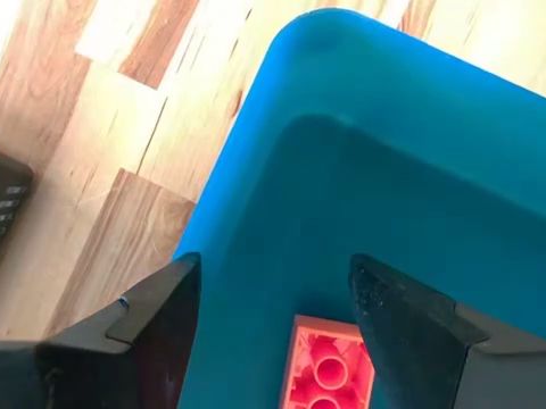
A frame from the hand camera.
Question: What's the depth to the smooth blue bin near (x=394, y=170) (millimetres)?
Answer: 171

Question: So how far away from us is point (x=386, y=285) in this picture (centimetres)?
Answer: 8.6

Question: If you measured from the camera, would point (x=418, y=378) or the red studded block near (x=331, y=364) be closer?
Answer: point (x=418, y=378)

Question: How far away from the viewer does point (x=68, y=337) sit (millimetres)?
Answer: 56

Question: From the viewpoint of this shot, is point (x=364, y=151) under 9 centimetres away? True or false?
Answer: false

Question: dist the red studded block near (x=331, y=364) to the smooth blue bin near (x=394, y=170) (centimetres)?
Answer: 8.9

